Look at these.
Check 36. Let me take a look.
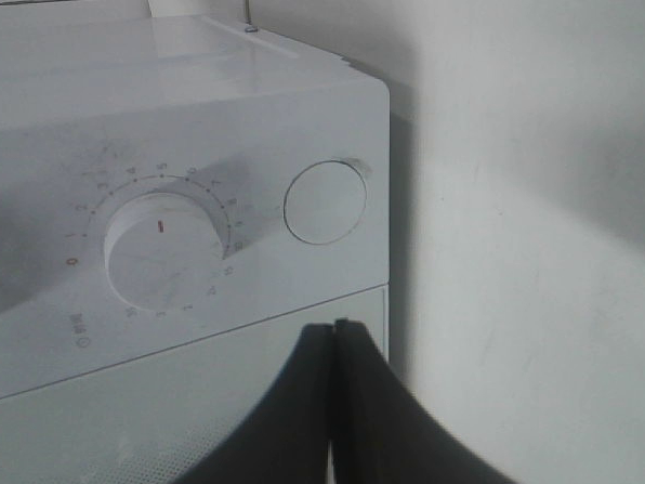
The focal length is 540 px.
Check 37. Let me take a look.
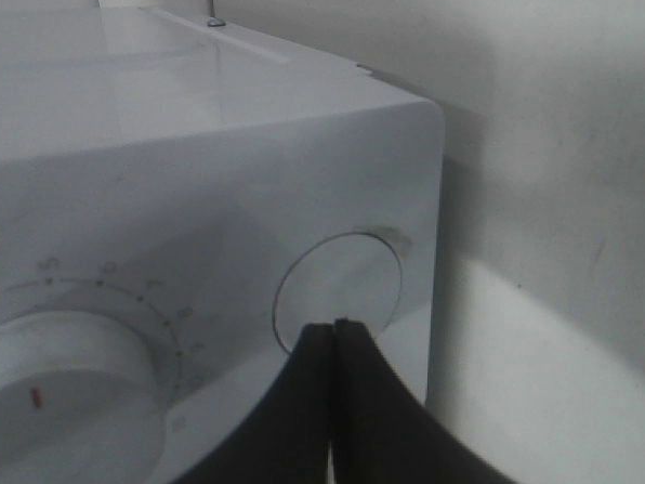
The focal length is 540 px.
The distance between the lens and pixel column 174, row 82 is 13.7 cm.
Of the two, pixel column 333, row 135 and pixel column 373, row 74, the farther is pixel column 373, row 74.
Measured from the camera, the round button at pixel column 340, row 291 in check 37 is 12.9 cm away.
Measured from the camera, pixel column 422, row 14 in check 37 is 15.1 cm away.
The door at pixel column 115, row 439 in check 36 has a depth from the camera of 22.0 cm.
